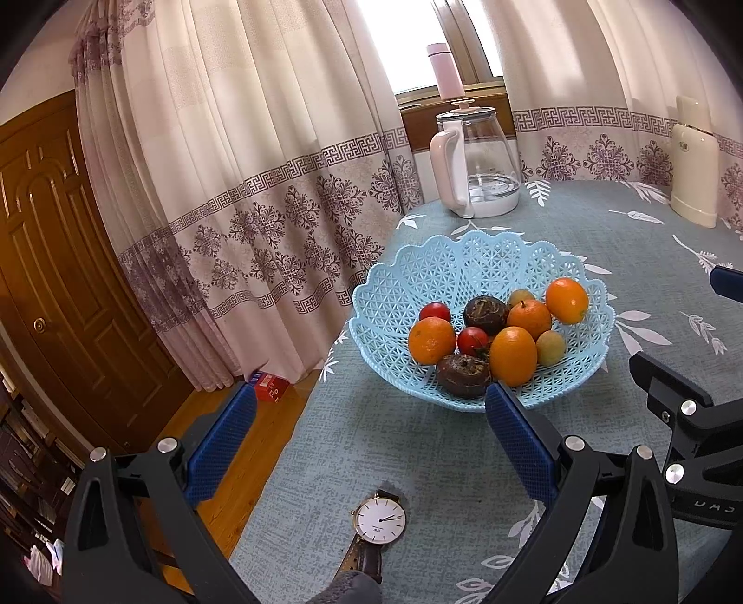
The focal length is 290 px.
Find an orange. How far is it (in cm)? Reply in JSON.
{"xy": [511, 349], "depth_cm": 18.1}
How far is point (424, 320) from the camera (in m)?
0.228
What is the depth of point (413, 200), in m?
0.694
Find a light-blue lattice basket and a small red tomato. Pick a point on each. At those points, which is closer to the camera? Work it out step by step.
Light-blue lattice basket: pixel (442, 269), depth ≈ 29.5 cm
Small red tomato: pixel (437, 309), depth ≈ 25.0 cm
Depths: 25.0 < 29.5
Closer: small red tomato
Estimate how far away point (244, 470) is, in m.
0.951
